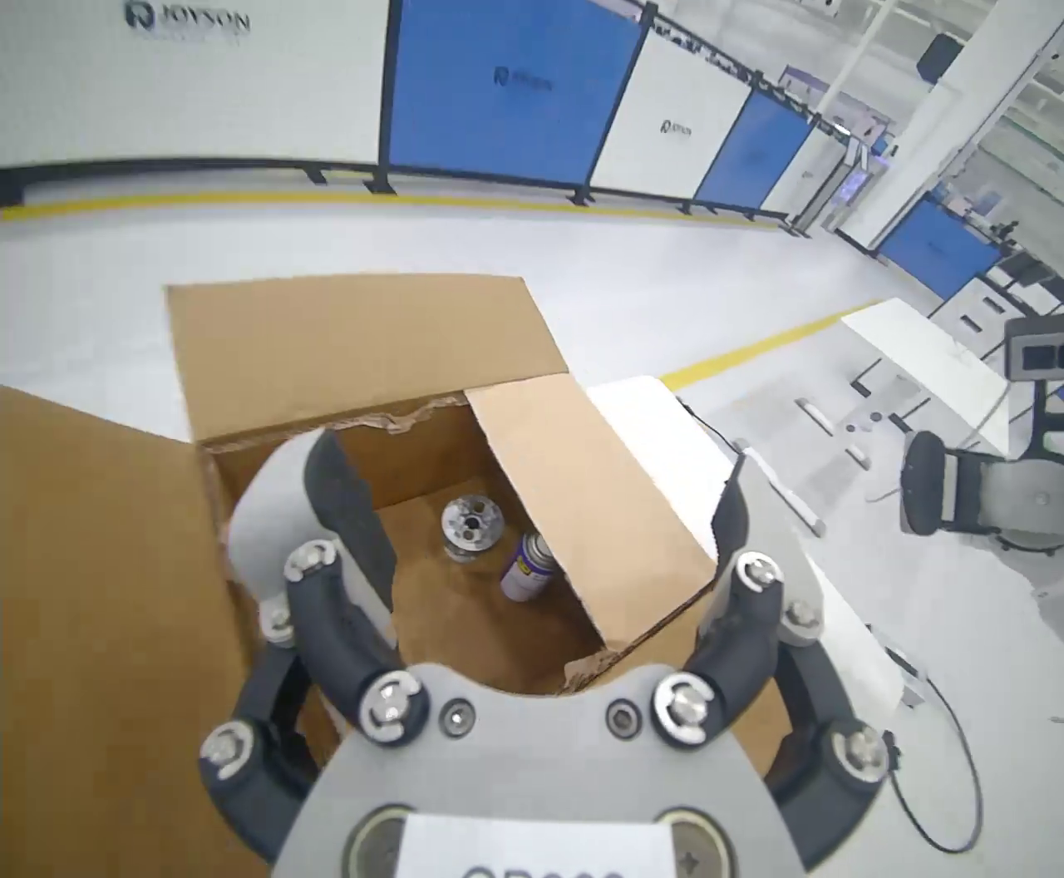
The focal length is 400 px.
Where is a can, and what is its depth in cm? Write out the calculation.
Position in the image: (534, 565)
Edge pixels: (511, 559), (549, 578)
Apparent size = √((549 − 511)² + (578 − 559)²) = 42 px
True size ≈ 3.7 cm
Distance from the camera = focal length × true size ÷ apparent size = 400 × 3.7 ÷ 42 = 35.2 cm
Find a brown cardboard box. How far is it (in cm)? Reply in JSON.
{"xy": [445, 388], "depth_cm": 32.2}
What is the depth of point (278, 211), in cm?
166.2
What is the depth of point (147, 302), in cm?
119.6
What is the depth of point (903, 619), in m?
1.38
